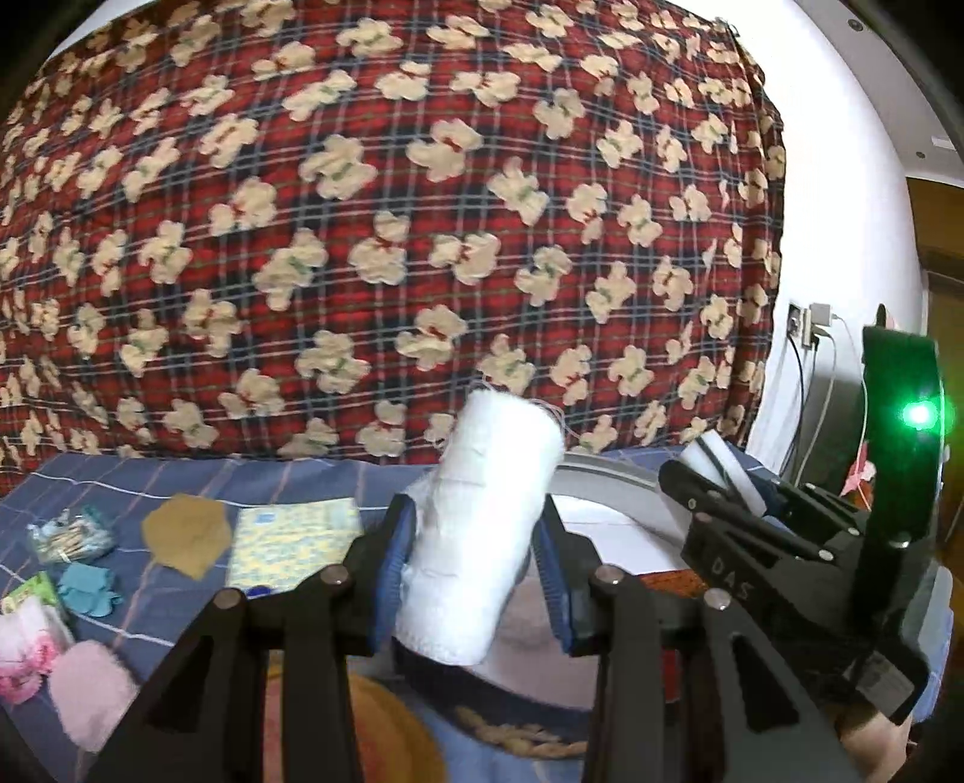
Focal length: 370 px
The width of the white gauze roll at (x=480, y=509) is 35 mm.
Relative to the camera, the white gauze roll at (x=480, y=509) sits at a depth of 99 mm.
